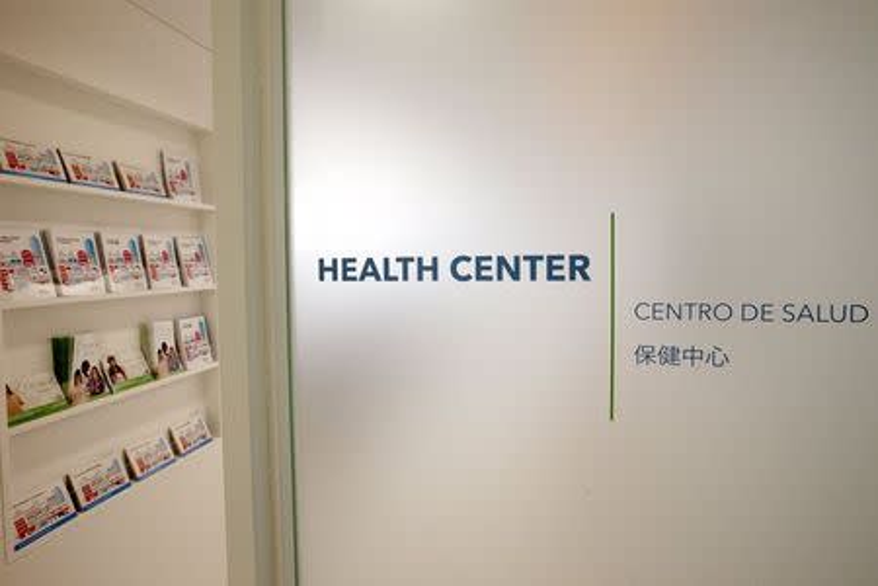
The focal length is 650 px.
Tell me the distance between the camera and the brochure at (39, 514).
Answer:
Its depth is about 1.43 meters.
